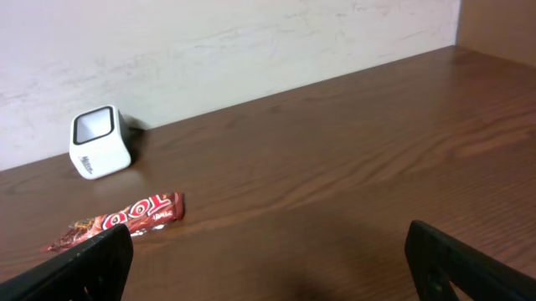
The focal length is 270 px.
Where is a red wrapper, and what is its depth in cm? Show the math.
Position in the image: (159, 209)
Endpoints: (45, 249), (183, 202)
Span in pixels = √((183 − 45)² + (249 − 202)²) = 146 px
True span ≈ 19.1 cm
Depth = focal length × true span ÷ span in pixels = 270 × 19.1 ÷ 146 = 35.3 cm
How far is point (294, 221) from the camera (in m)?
0.301
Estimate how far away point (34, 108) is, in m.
0.539
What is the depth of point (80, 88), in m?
0.534
